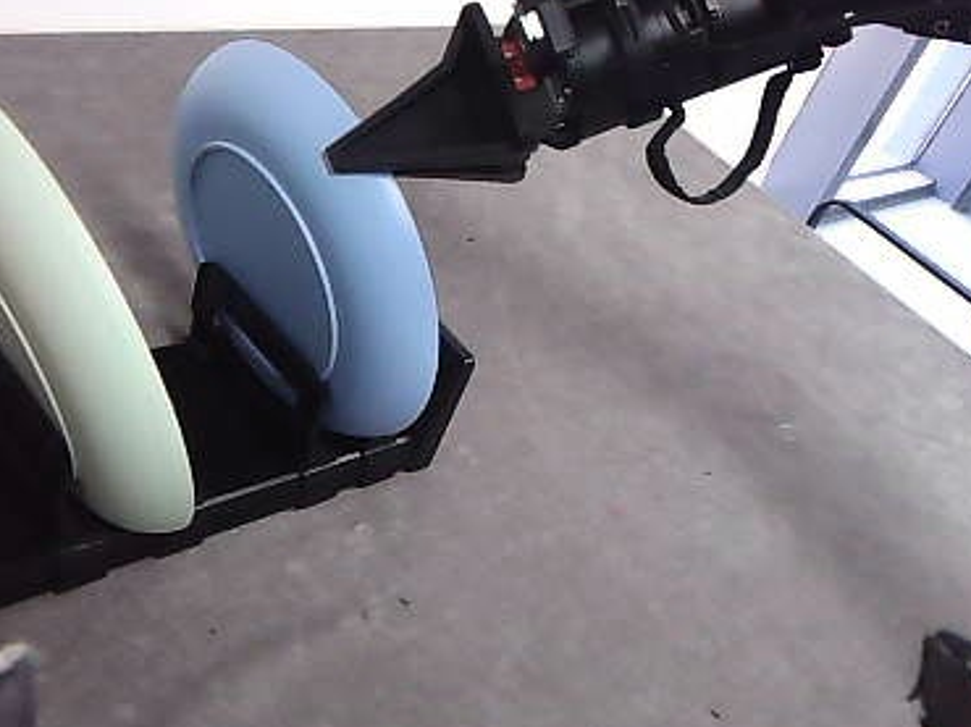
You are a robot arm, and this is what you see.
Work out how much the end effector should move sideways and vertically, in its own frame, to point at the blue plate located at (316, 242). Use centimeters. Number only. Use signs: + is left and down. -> [7.0, 4.7]
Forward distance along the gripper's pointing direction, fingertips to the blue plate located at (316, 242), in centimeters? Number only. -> 38.7
